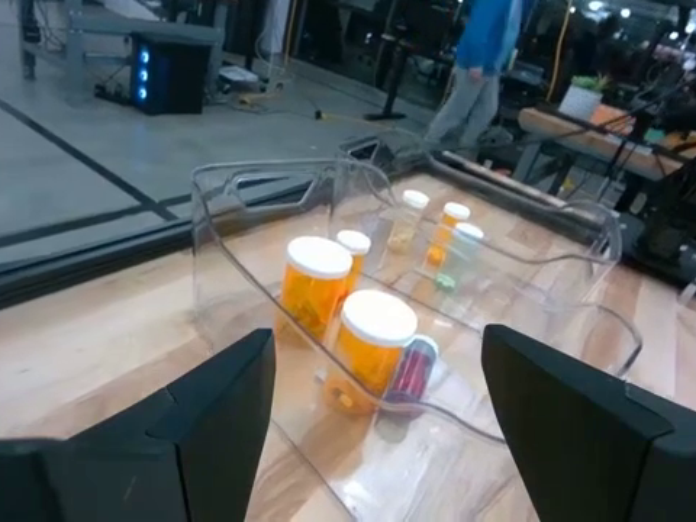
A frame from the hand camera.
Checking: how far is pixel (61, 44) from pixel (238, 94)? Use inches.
47.6 in.

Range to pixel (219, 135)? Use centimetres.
292.9 cm.

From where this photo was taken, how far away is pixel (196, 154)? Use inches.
100.8 in.

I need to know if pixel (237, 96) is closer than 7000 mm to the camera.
Yes.

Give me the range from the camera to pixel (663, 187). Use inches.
26.1 in.

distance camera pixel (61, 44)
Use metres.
2.979 m.

